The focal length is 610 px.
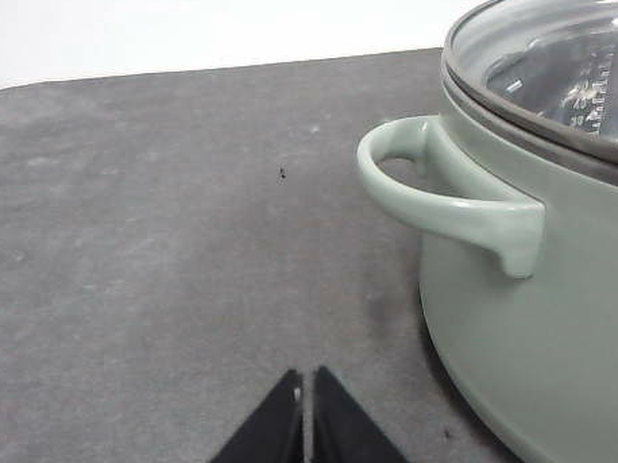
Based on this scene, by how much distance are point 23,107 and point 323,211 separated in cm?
42.4

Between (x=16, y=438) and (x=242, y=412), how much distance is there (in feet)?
0.33

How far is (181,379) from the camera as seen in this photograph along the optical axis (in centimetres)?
29.9

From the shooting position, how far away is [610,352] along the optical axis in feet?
0.56

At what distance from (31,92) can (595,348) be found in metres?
0.70

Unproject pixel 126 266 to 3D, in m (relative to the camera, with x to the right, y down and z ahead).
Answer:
(-0.115, 0.022, 0.386)

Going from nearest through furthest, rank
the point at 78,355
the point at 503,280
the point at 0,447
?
the point at 503,280, the point at 0,447, the point at 78,355

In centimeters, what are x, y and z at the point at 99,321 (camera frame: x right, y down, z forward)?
(-11.6, 5.0, 34.1)

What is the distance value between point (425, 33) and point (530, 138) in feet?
1.92

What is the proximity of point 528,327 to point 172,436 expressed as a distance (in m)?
0.16

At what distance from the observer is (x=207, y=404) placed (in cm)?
28.3

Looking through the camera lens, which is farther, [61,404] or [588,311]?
[61,404]

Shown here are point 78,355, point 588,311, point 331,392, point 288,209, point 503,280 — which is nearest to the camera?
point 331,392

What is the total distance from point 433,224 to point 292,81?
52.3 cm

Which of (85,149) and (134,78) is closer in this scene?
(85,149)

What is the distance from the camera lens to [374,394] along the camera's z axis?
28.0cm

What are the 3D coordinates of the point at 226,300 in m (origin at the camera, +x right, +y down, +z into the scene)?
(-0.047, 0.039, 0.348)

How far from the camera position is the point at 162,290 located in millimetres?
360

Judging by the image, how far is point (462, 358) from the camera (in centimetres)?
24.4

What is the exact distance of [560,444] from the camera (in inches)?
8.09

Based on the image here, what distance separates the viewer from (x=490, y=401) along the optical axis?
232mm

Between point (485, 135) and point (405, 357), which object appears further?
point (405, 357)

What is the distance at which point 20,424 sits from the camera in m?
0.28
